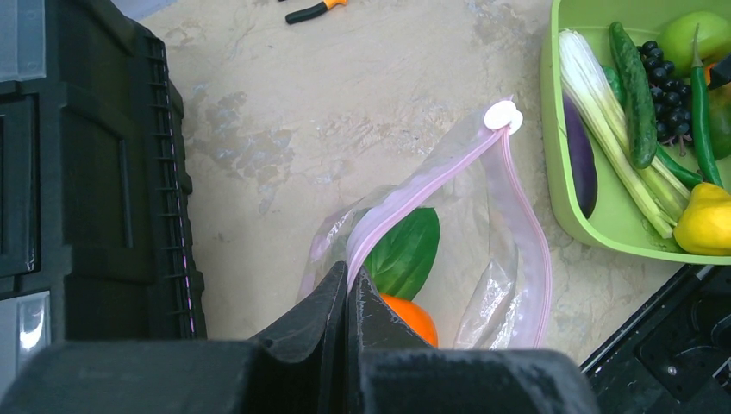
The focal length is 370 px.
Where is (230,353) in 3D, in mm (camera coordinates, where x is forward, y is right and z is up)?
(32, -12, -12)

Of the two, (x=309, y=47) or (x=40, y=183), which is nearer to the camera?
(x=40, y=183)

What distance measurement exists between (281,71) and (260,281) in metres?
0.280

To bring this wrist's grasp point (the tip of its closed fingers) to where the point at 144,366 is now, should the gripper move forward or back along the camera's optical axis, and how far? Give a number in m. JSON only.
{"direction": "back", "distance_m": 0.117}

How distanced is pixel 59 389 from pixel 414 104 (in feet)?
1.639

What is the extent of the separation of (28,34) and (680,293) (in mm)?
685

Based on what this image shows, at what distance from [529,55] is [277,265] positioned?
0.450 m

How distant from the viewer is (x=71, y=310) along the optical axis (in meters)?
0.223

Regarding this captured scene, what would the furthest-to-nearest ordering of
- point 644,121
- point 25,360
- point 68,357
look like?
1. point 644,121
2. point 25,360
3. point 68,357

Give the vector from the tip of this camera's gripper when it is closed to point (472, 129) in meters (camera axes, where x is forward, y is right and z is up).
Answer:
(0.032, 0.057, 0.063)

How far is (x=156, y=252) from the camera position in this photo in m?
0.309

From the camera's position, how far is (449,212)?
1.513 ft

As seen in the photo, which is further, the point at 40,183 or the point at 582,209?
the point at 582,209

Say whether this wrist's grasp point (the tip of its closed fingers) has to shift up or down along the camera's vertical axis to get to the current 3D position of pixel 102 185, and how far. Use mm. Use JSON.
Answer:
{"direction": "up", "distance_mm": 42}

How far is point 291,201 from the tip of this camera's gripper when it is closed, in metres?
0.321

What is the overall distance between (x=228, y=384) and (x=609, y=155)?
0.543 m

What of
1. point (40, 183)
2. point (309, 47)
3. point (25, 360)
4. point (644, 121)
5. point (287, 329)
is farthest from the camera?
point (309, 47)

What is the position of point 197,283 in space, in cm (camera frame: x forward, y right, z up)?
(39.5, -18.4, -8.0)

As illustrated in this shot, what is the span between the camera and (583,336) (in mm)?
431

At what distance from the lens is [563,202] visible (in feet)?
1.346

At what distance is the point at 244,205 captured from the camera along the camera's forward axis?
1.480 feet

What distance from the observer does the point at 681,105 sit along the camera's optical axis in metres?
0.465

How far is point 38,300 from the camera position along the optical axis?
0.720 ft

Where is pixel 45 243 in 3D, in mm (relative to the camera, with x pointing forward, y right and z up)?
(229, -202, -22)

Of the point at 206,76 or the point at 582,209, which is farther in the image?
the point at 206,76

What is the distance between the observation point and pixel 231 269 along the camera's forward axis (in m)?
0.430

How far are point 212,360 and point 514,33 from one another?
2.010ft
